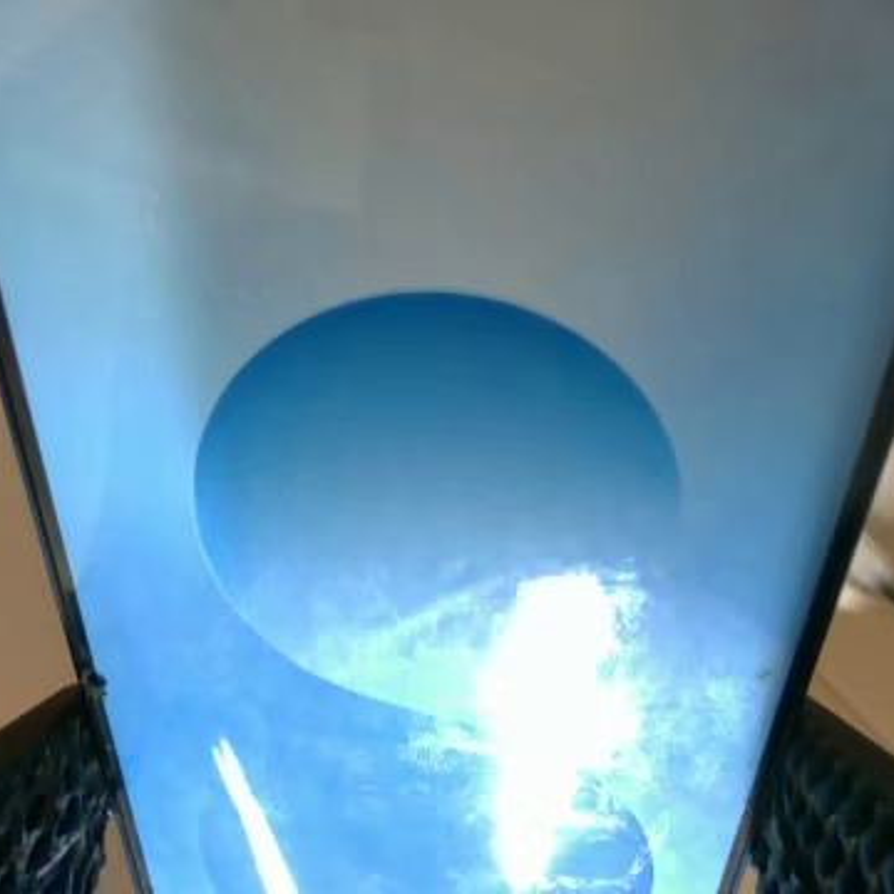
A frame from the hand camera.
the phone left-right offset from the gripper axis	Right by 0.3 cm.
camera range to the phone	7.4 cm.
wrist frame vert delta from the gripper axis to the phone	Up by 3.4 cm.
